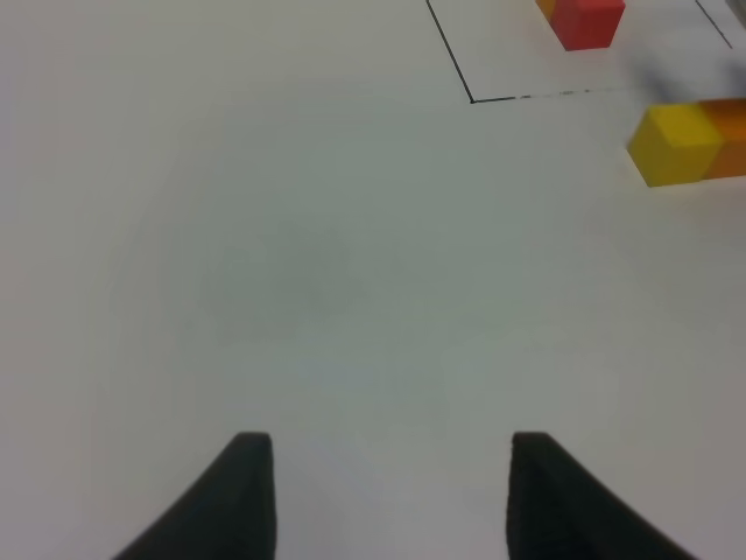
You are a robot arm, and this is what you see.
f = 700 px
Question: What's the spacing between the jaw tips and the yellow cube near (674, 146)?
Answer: 0.418 m

